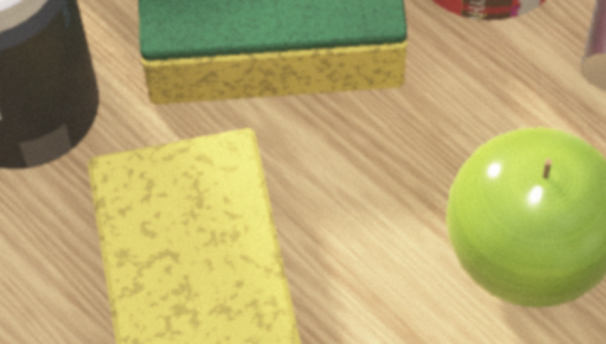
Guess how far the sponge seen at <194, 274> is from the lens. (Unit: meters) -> The camera is 0.614 metres from the sponge seen at <194, 274>.
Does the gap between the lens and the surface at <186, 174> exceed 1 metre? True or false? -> false
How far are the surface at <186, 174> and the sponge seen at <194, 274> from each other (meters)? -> Somewhere around 0.042 metres.
